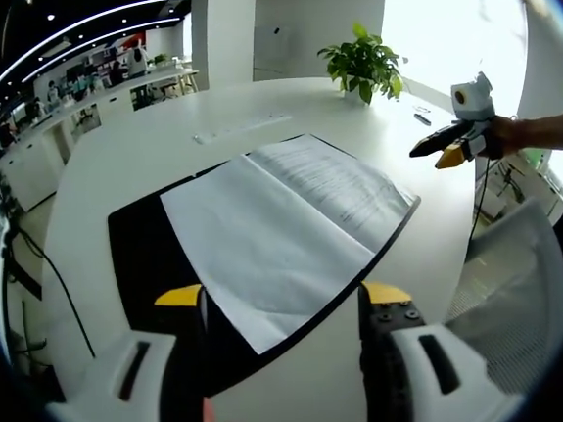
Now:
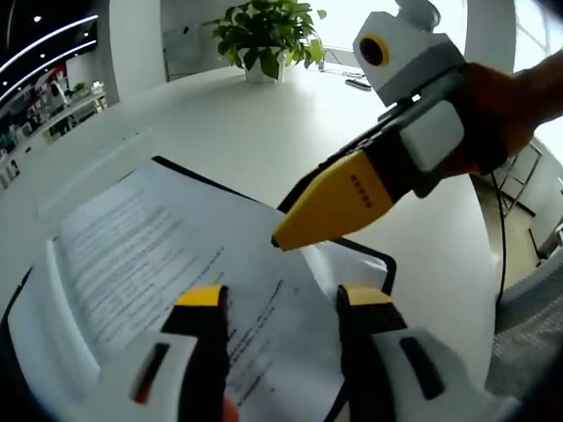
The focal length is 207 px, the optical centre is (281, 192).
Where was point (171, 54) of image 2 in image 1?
[259, 49]
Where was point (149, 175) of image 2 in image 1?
[312, 141]
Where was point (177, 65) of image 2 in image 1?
[263, 60]
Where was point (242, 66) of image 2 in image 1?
[347, 88]
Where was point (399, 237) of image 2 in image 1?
[424, 193]
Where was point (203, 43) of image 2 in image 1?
[290, 46]
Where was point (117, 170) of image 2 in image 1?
[281, 134]
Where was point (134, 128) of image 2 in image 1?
[275, 111]
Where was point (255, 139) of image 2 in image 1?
[362, 140]
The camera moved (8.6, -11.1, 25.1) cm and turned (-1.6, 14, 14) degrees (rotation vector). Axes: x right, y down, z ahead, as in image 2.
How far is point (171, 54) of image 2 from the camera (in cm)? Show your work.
In image 1: (259, 49)
Lens distortion: too large to triangulate
Depth by eye ≈ 237.4 cm
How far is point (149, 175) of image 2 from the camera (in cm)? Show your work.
In image 1: (312, 141)
Lens distortion: too large to triangulate
Depth by eye ≈ 21.7 cm
